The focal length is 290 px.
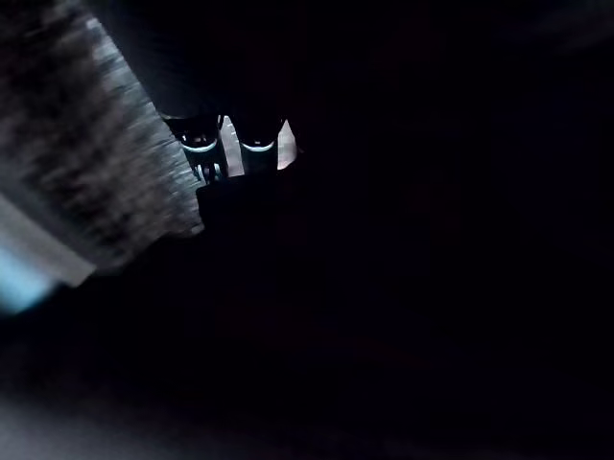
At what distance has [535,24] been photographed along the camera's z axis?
0.045 meters

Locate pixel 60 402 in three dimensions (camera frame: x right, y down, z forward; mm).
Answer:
(-29, 19, 33)

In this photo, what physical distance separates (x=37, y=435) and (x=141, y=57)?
82 mm

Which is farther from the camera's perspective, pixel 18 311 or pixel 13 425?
pixel 18 311

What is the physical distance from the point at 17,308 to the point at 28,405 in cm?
4.2

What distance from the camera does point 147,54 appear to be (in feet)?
0.241

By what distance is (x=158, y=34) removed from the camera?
69 mm

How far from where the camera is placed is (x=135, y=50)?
0.073 metres

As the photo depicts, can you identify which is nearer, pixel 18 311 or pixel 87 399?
pixel 87 399

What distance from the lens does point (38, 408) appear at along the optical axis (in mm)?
33

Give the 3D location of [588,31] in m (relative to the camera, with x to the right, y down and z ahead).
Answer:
(0.049, -0.037, 0.051)

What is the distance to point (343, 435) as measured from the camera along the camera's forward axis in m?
0.027

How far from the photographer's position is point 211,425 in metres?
0.028

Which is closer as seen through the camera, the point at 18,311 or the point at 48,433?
the point at 48,433

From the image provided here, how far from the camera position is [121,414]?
3.0 cm

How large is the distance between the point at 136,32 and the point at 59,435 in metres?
0.081

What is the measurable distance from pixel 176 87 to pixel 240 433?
86 millimetres

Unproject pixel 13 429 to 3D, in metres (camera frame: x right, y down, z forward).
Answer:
(-0.033, 0.021, 0.031)

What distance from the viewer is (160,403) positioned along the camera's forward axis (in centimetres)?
3.0

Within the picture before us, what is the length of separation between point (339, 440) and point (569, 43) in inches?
2.61
